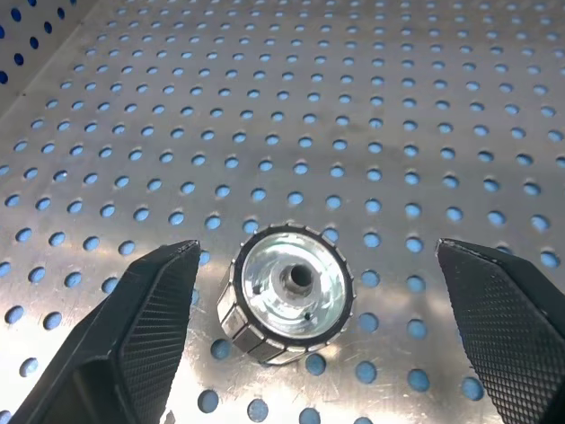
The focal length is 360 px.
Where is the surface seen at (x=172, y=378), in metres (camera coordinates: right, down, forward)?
(-0.026, 0.039, 0.082)

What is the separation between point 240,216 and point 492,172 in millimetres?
113

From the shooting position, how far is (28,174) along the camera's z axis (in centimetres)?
17.1

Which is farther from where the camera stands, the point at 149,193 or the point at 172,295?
the point at 149,193

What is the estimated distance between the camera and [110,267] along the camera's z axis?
14.0 cm

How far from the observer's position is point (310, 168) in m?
0.163

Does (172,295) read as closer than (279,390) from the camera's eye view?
Yes

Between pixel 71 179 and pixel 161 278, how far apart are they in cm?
12.1

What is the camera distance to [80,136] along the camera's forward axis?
181 millimetres

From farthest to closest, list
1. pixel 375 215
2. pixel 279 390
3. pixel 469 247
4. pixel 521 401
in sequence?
pixel 375 215 > pixel 279 390 > pixel 469 247 > pixel 521 401

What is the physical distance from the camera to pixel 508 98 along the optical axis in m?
0.184

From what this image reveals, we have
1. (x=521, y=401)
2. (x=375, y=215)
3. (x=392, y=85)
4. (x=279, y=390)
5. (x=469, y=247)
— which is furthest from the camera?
(x=392, y=85)

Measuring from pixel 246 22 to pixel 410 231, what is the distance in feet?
0.578

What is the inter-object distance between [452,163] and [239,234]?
0.101 metres

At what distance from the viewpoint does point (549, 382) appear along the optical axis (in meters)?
0.064

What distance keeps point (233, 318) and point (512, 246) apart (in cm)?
11.1

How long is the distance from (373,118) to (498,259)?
0.382ft

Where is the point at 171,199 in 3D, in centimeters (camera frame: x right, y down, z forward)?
(-4.9, -0.5, 15.7)

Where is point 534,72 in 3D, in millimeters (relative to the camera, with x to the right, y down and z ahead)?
(139, -78, 197)

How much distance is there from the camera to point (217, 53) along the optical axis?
0.704 ft

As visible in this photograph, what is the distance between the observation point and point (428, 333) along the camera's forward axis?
0.400 ft

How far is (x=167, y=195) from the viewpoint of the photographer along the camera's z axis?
158 mm
